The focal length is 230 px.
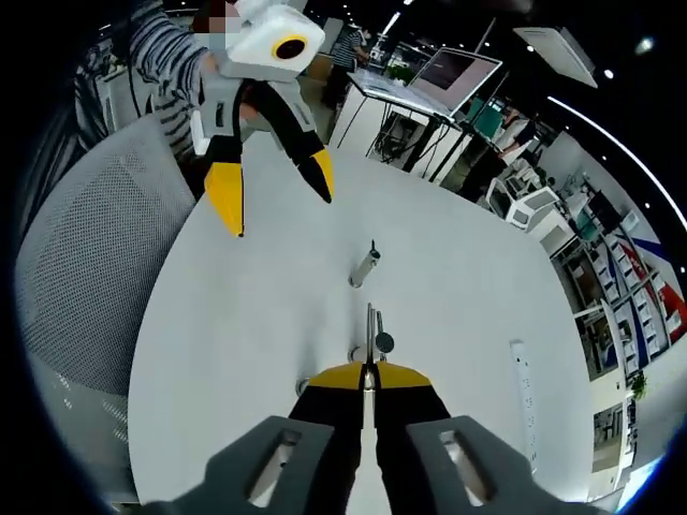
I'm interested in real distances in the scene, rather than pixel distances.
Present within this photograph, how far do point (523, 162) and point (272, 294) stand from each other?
4052 mm

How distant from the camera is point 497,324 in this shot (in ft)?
1.18

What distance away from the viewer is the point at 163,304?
0.18 meters

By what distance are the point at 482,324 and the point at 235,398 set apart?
38.0 cm

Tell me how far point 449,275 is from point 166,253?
0.45 m

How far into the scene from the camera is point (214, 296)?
0.698 feet

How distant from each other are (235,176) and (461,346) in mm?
345

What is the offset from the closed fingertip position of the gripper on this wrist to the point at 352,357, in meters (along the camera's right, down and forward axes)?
(-0.009, 0.041, 0.106)

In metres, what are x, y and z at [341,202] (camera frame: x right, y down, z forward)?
(-0.027, -0.105, 0.383)

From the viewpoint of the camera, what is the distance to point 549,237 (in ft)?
8.88

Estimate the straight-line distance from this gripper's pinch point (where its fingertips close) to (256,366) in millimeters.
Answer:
130

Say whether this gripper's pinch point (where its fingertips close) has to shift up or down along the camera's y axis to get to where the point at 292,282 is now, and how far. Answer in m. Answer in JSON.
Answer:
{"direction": "up", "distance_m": 0.038}

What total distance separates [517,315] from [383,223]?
36.4cm

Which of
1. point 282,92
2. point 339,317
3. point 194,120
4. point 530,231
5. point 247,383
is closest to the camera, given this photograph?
point 194,120

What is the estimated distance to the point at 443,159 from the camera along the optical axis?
180.0cm

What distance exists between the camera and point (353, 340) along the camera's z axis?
250 mm

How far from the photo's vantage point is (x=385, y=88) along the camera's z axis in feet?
1.58

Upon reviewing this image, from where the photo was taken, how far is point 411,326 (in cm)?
29.0

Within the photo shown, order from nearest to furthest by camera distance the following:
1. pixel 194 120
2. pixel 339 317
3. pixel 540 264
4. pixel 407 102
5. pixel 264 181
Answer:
pixel 194 120, pixel 339 317, pixel 264 181, pixel 407 102, pixel 540 264

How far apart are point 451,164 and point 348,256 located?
2.07 metres

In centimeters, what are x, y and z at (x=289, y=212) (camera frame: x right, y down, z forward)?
(-10.2, -7.5, 32.5)

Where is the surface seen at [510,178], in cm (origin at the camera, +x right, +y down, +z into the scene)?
(255.1, -140.6, 298.1)

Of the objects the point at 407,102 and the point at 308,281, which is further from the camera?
the point at 407,102

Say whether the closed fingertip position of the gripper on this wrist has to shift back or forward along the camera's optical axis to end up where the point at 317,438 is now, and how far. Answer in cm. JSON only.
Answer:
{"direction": "back", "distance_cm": 7.7}

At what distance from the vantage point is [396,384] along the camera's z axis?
0.08 meters

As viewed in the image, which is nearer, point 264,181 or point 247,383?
point 247,383

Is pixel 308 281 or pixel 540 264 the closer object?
pixel 308 281
